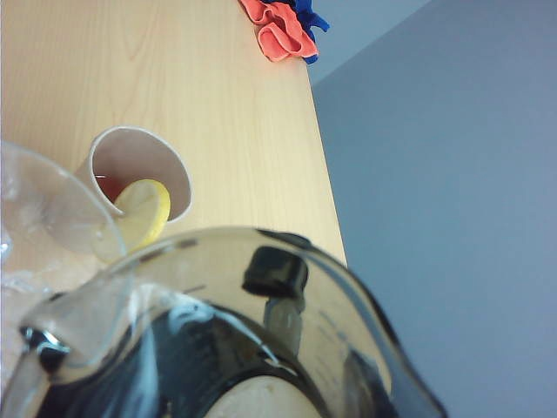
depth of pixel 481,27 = 68.5 in
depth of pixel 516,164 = 57.3 in
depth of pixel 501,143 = 59.7 in
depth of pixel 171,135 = 17.4 in
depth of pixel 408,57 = 77.8 in
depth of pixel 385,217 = 69.8 in
